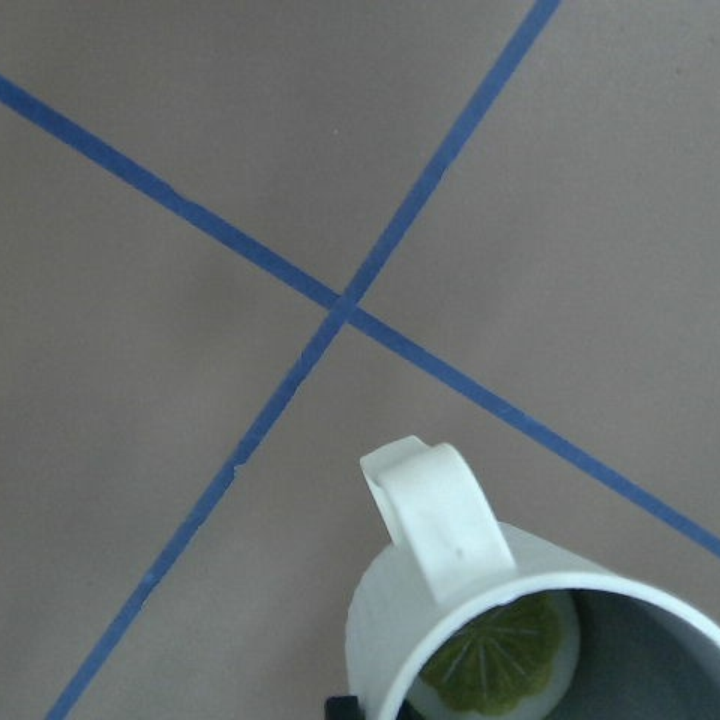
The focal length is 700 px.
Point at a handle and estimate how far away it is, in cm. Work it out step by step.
Position in the image: (429, 498)
Opposite edges: (390, 533), (480, 492)
Span in the image = √((480 − 390)² + (533 − 492)²) = 99 px
Physical span ≈ 2.3 cm
Depth = focal length × physical span ÷ span in the image = 700 × 2.3 ÷ 99 = 16.3 cm
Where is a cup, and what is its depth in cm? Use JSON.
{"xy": [656, 660], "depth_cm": 17.2}
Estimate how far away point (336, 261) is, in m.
0.344
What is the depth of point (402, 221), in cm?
34.2
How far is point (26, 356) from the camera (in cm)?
33.8
